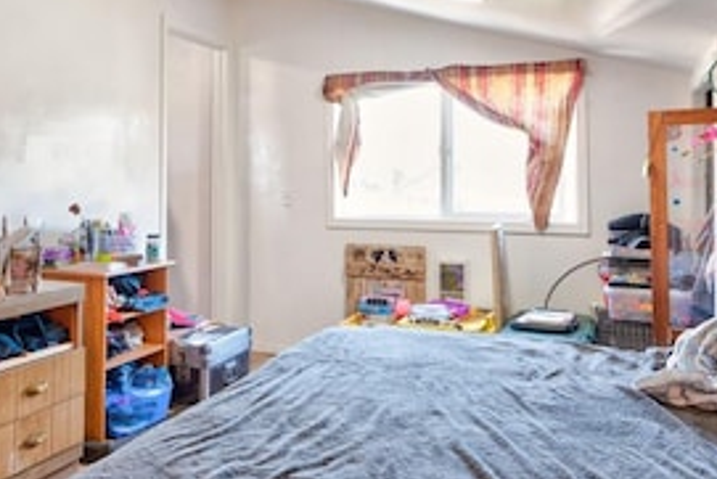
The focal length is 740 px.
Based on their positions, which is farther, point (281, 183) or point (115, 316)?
point (281, 183)

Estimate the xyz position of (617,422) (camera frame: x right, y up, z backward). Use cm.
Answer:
(61, -43, -201)

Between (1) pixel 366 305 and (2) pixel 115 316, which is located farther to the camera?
(1) pixel 366 305

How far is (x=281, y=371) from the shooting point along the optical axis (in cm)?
236

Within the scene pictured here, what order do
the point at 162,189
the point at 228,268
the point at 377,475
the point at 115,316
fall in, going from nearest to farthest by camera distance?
the point at 377,475, the point at 115,316, the point at 162,189, the point at 228,268

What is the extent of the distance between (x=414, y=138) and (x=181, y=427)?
3360 mm

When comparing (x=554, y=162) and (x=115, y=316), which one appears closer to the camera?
(x=115, y=316)

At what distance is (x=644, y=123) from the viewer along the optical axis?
175 inches

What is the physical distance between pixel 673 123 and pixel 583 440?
1933 millimetres

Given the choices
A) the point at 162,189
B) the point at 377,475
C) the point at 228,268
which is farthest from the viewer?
the point at 228,268

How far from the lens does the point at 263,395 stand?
6.88 ft

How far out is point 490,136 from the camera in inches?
188

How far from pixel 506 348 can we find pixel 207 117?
304 centimetres

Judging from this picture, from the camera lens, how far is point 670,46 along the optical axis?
3.73 meters

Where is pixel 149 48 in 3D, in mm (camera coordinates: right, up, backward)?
(-1222, 1110, -4053)

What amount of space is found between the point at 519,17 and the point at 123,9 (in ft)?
6.79

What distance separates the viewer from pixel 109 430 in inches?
131

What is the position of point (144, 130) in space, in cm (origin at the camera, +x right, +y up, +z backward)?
(-126, 63, -410)

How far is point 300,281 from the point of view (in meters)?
5.05

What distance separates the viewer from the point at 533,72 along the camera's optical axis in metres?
4.51

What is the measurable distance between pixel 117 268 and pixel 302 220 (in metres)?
1.83

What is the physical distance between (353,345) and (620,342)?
1.84 metres

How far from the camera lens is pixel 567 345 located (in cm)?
283
